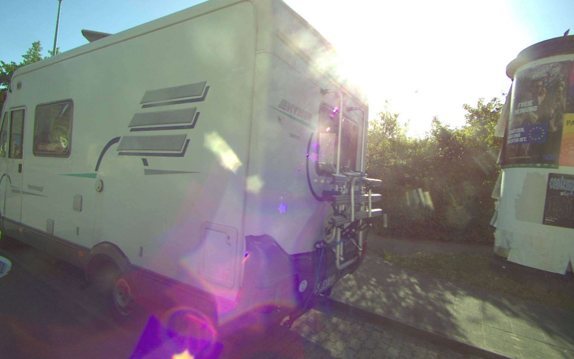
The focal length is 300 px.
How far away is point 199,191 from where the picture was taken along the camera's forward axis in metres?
2.12

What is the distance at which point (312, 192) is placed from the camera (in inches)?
97.3

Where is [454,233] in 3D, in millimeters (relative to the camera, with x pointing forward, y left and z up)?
(8550, -4827, -1273)

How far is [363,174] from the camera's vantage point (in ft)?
9.56

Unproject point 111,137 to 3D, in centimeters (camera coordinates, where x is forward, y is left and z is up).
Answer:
(273, 163, 44)

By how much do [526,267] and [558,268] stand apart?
0.42 meters

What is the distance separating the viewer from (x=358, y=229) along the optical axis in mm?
2821

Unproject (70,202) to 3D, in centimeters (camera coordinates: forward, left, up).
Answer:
(313, 232, -15)

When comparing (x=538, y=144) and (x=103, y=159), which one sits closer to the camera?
(x=103, y=159)

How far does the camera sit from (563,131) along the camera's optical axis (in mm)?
4871

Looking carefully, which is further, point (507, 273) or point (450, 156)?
point (450, 156)

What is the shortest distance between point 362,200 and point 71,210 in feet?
9.80

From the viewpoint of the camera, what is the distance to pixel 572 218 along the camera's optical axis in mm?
4811

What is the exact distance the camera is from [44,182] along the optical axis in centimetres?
351

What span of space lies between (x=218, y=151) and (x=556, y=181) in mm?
5708

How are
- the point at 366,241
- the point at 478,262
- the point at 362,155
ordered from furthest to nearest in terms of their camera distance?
1. the point at 478,262
2. the point at 366,241
3. the point at 362,155

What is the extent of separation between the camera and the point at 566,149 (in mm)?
4870

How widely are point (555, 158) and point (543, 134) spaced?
17.4 inches

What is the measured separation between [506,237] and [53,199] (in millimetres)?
7063

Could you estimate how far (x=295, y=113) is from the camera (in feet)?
6.92

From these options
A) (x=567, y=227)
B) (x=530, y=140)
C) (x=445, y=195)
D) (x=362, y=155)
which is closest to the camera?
(x=362, y=155)

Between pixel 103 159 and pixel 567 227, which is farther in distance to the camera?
pixel 567 227

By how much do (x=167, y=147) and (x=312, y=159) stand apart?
3.75 ft
